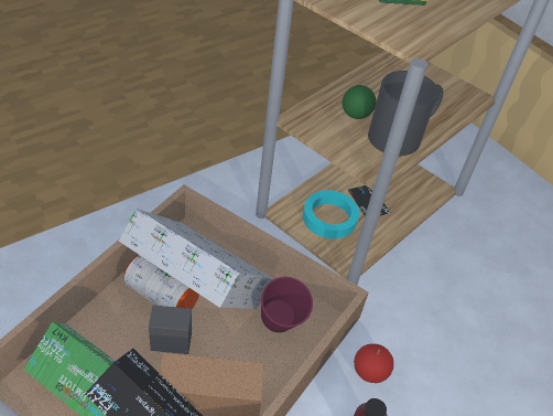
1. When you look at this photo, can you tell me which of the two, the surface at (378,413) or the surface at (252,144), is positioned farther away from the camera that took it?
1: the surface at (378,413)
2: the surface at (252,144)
2
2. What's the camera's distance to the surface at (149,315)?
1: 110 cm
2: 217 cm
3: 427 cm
1
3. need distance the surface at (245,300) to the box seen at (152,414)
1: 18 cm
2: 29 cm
2
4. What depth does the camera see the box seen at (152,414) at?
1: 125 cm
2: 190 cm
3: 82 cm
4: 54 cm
3
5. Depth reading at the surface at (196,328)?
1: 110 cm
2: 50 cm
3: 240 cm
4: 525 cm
1
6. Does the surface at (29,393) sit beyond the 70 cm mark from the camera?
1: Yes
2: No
1
